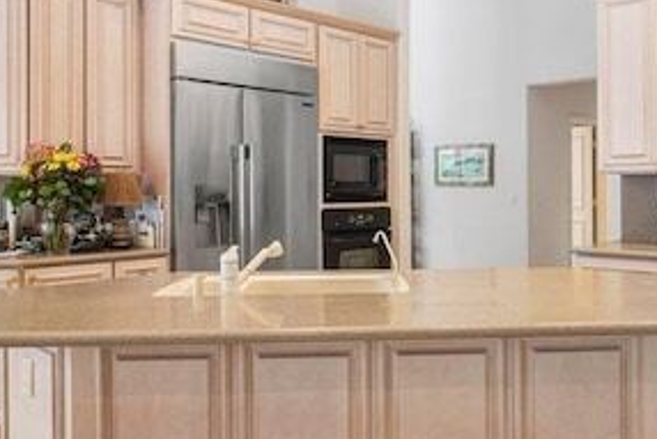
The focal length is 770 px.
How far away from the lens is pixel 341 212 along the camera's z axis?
17.0 ft

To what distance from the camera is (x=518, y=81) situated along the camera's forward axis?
6.70 m

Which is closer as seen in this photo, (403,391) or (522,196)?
(403,391)

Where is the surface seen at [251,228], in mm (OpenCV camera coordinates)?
(-445, 56, 4703)

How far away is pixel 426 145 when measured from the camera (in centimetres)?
754

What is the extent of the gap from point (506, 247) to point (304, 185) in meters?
2.55

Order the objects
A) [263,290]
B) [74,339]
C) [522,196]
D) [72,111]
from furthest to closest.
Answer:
[522,196] → [72,111] → [263,290] → [74,339]

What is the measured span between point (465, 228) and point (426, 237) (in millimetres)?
506

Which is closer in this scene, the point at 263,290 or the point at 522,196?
the point at 263,290

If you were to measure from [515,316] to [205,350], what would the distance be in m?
0.83

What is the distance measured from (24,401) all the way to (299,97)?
9.75 feet

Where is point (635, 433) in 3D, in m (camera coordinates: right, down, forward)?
(0.86, 0.60, 2.07)

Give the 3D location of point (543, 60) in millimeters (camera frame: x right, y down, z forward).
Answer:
(1869, -1371, 6518)

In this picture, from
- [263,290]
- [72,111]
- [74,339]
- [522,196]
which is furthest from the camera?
[522,196]

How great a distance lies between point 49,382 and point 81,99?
2.57m

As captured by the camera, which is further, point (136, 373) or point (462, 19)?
point (462, 19)

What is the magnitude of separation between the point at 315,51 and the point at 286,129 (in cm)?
60

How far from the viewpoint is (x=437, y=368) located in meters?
2.09

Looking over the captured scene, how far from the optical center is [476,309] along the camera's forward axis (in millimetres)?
2097

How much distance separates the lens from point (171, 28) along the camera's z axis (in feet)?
14.5

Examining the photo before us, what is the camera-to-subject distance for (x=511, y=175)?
6.76 meters

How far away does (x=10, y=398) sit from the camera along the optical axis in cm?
247

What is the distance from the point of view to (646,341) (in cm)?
204
